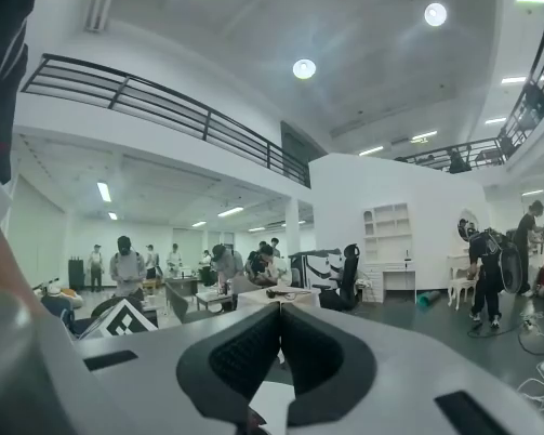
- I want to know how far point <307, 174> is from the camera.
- The camera is 5660 mm from point <307, 174>.
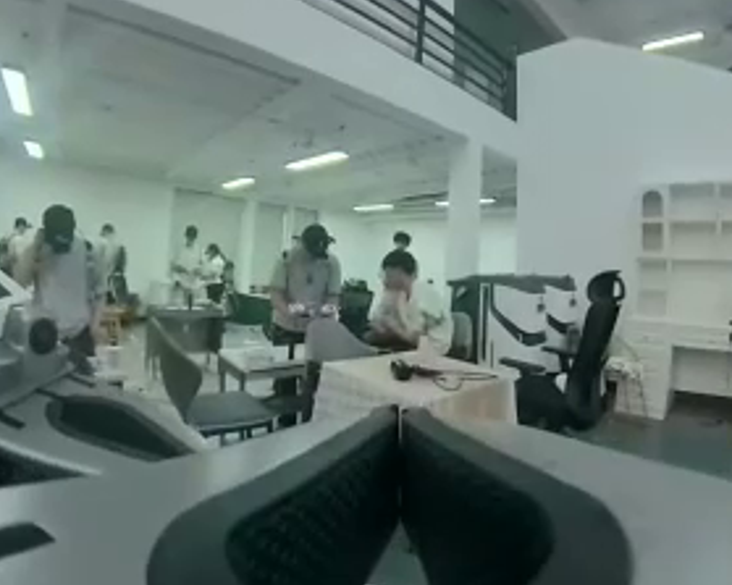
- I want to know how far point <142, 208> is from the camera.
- The camera is 6512 mm from point <142, 208>.
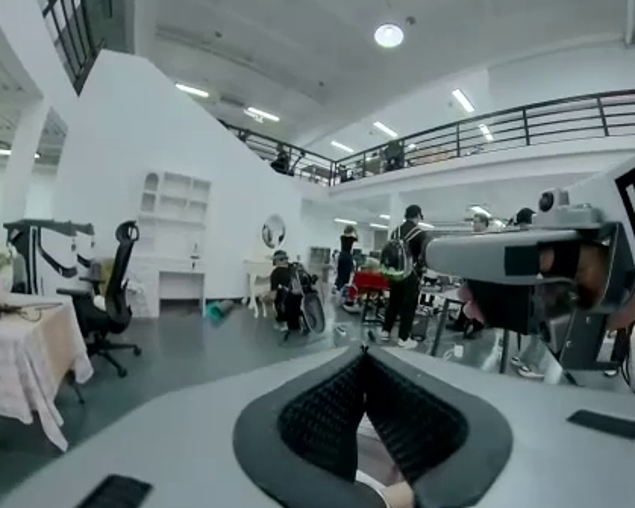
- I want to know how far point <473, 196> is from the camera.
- The camera is 4566 mm from point <473, 196>.
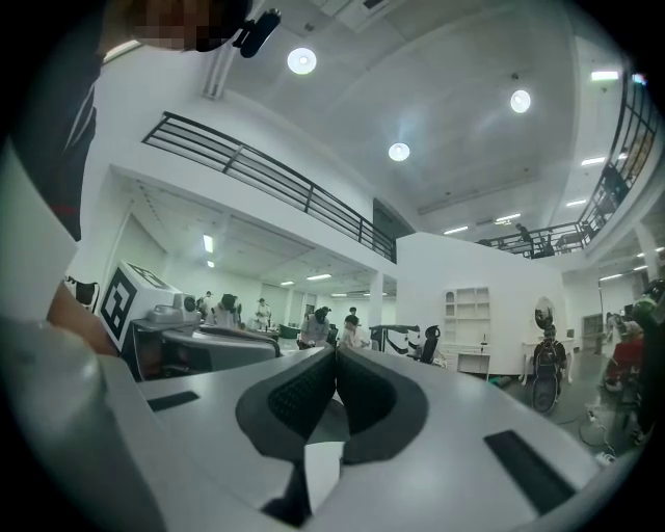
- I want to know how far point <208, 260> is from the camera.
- The camera is 5340 mm from point <208, 260>.
